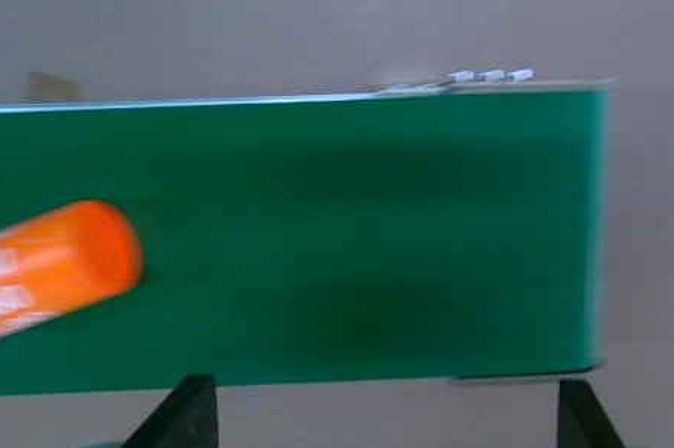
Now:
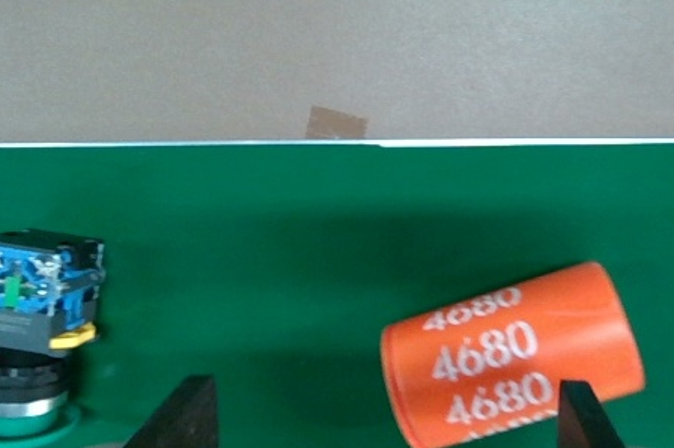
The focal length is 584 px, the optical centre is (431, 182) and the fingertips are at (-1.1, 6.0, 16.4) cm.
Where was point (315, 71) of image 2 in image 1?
[24, 40]
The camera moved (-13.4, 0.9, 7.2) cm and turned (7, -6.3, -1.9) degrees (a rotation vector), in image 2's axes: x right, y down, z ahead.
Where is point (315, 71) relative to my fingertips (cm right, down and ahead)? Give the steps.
Match in image 1: (24, 40)
Lens distortion: small
Without the rotation = (24, 40) rotated by (-7, 6.3, 1.9) degrees = (124, 109)
Parallax in x = 124 − 315 = -191 px
Pixels from centre = 124 − 431 = -307 px
Depth = (focal length × move right − pixels from centre × move ahead) / parallax = (584 × (-13.4) − (-307) × 7.2) / (-191) = (-7825.6 − (-2210.4)) / (-191) = -5615.2 / (-191) = 29.4 cm
Right of the camera = (x − centre x) × depth / focal length = (315 − 431) × 29.4 / 584 = -5.8 cm
Down from the camera = (y − centre y) × depth / focal length = (71 − 182) × 29.4 / 584 = -5.6 cm
From the fingertips = (right, down, depth) − fingertips = (-5.8, -5.6, 29.4) − (-1.1, 6.0, 16.4) = (-4.7, -11.6, 13.0) cm
Between the fingers? no
